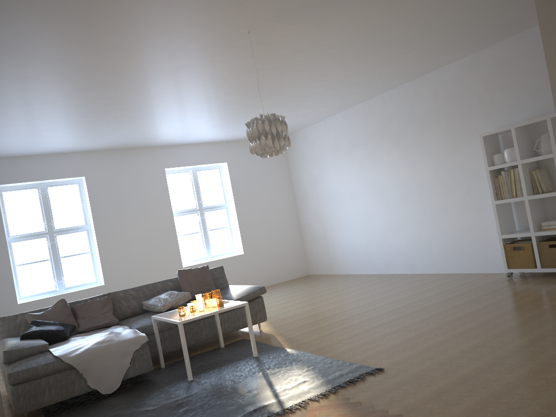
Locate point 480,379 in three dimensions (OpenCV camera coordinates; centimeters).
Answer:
(124, 100, 295)

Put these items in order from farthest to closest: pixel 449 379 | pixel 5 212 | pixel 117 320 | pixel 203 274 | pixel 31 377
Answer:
pixel 5 212 > pixel 203 274 > pixel 117 320 > pixel 31 377 > pixel 449 379

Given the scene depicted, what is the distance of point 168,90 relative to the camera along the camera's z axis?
524 cm

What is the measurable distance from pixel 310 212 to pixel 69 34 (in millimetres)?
6277

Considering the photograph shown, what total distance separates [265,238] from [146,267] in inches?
92.0

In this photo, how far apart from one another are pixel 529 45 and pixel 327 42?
2.51 metres

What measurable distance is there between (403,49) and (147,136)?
12.9 ft

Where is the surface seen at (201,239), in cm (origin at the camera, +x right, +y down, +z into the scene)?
(-138, 42, 869)

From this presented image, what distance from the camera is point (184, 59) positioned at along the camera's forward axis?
14.4ft

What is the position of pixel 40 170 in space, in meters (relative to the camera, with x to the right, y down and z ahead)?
(-3.52, -0.67, 7.16)

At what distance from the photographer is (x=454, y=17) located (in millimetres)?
4605

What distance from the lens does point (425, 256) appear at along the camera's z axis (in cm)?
712

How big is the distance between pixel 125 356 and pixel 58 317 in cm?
121

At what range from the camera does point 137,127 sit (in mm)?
6590

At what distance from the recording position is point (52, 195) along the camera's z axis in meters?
7.44

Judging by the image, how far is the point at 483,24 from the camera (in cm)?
498

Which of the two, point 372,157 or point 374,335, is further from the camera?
point 372,157

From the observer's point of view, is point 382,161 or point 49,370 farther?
point 382,161

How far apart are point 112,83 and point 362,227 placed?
15.9 ft

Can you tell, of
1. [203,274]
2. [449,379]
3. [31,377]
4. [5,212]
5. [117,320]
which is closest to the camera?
[449,379]

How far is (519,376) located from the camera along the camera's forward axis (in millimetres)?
2890

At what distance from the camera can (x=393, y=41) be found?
4.99m

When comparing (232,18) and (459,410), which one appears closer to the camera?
(459,410)
